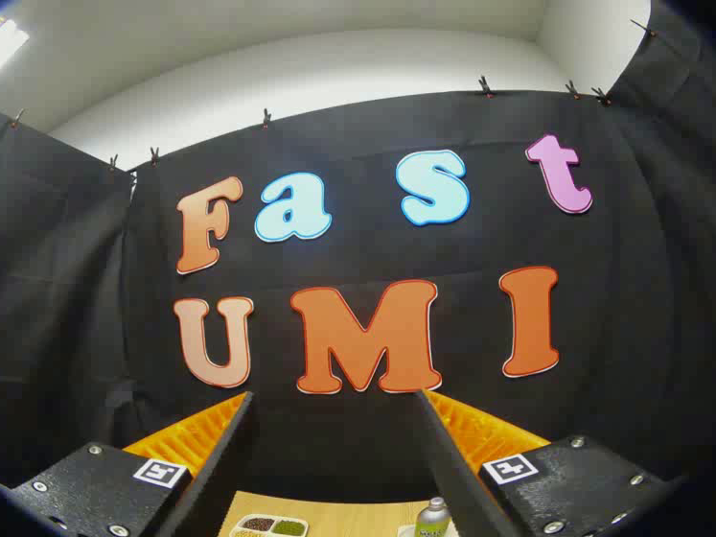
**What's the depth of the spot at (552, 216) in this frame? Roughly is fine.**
28 inches.

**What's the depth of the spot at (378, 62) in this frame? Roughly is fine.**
58 inches.

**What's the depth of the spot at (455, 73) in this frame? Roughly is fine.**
55 inches.

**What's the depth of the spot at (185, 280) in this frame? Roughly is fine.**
35 inches.

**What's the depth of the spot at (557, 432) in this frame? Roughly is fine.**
22 inches.

